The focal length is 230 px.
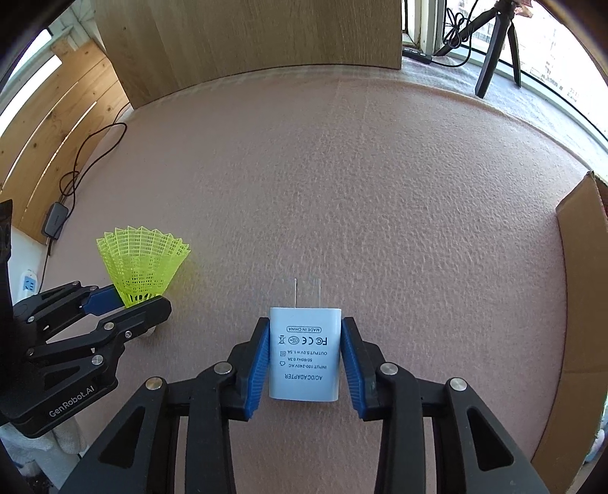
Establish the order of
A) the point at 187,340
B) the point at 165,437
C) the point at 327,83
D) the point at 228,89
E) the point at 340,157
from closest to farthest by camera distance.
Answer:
the point at 165,437
the point at 187,340
the point at 340,157
the point at 327,83
the point at 228,89

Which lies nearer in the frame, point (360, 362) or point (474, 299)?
point (360, 362)

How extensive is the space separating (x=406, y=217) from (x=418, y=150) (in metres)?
0.07

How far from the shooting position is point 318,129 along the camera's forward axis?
19.0cm

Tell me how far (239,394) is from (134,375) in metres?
0.16

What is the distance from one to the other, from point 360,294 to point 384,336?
0.03 meters

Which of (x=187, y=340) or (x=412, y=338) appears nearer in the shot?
(x=412, y=338)

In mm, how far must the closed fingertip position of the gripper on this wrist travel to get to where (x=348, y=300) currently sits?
30

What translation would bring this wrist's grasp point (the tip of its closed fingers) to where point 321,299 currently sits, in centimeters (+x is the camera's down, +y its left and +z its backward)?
(-1.5, -0.9, -1.2)

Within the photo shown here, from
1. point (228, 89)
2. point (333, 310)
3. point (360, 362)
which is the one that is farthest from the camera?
point (228, 89)

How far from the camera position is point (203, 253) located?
168mm

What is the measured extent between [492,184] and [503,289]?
0.301 feet

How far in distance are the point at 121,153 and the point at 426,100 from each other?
1.503ft

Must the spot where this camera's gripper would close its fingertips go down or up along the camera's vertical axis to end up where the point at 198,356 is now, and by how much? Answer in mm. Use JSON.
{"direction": "down", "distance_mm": 28}

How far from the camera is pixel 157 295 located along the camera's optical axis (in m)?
0.13

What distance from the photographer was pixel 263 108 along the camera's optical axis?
0.22 meters

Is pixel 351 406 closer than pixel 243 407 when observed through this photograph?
No

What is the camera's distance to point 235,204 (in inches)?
6.98

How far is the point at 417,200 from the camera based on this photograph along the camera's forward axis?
150 millimetres

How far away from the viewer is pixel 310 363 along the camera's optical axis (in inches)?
4.04

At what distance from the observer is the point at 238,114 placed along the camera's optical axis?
0.22m

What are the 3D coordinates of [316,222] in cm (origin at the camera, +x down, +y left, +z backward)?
(-2.8, -0.8, -15.9)

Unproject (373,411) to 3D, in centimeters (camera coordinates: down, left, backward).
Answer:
(4.7, -2.2, -6.2)

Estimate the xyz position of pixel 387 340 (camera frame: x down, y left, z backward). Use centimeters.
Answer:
(4.5, -4.8, -12.6)

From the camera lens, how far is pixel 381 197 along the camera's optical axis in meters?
0.16

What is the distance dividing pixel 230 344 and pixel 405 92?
0.990 ft

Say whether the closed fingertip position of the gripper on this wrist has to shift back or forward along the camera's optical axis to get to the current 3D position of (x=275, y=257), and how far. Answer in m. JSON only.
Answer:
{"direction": "forward", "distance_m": 0.026}
